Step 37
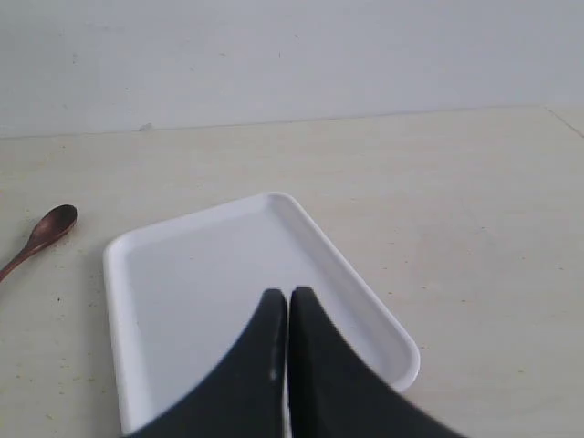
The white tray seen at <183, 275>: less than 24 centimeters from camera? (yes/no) no
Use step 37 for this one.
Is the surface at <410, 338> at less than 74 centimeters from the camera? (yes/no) yes
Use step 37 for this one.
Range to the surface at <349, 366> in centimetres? 8.0 centimeters
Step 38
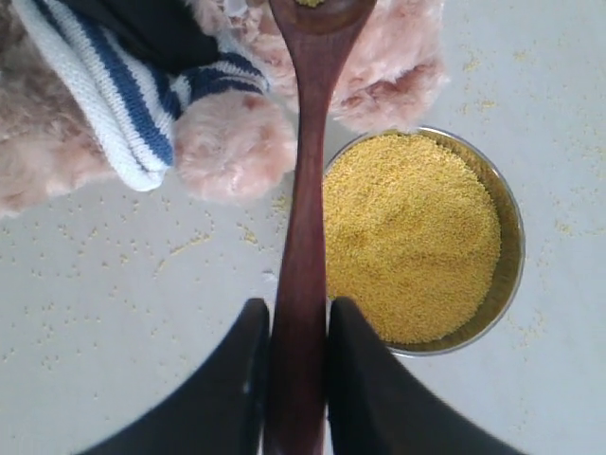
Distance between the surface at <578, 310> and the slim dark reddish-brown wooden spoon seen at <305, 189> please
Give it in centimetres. 35.3 centimeters
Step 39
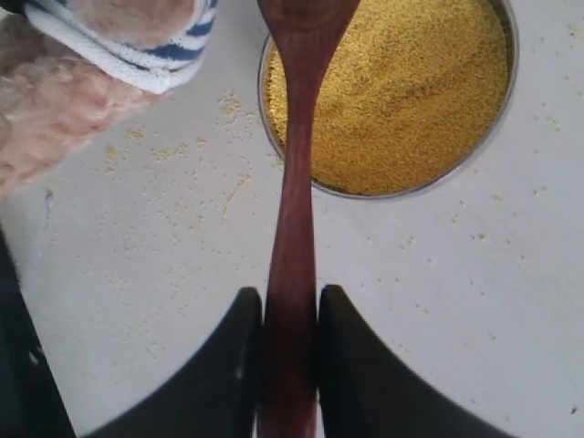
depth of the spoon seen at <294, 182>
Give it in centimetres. 10.9 centimeters
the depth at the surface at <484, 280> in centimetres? 26.9 centimeters
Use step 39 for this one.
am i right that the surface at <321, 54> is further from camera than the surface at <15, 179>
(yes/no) no
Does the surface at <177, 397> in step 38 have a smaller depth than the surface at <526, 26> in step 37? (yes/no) yes
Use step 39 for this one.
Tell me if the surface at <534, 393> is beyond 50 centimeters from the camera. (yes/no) no
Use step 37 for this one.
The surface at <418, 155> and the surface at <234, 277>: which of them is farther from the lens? the surface at <418, 155>
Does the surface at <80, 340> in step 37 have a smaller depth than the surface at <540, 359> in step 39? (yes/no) no
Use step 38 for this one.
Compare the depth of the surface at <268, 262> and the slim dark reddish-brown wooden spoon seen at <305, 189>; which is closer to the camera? the slim dark reddish-brown wooden spoon seen at <305, 189>
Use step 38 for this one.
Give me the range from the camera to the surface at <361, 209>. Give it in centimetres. 30.2 centimeters
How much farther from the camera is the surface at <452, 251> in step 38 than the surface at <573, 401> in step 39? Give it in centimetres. 6.9 centimeters
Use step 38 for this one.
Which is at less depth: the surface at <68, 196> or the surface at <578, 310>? the surface at <68, 196>
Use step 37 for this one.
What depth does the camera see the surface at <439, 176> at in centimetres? 53.1 centimeters
